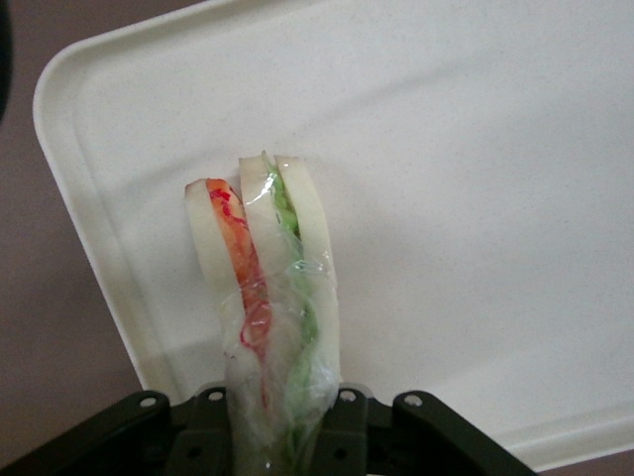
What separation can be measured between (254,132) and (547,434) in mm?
228

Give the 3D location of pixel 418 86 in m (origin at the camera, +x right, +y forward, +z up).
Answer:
(0.046, 0.178, 0.073)

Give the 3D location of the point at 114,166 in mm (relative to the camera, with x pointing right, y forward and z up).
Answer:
(-98, 182, 37)

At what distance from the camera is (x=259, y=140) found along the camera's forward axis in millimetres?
181

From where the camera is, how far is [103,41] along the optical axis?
0.557ft

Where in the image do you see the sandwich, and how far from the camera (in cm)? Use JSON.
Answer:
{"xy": [264, 297], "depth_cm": 13.4}

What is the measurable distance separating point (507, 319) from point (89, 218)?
0.22 metres

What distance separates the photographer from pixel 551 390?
0.21m

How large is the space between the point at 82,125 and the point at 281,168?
100 mm

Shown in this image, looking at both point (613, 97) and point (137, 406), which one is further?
point (613, 97)

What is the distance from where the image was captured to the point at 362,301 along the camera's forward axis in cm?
19.7

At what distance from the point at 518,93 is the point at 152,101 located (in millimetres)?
171

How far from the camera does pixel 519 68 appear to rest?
6.96 inches

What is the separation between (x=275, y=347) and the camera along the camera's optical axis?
123mm

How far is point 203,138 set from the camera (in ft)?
0.59

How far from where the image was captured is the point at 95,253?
18.5 centimetres

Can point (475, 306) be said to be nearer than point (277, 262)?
No

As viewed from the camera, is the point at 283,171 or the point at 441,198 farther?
the point at 441,198
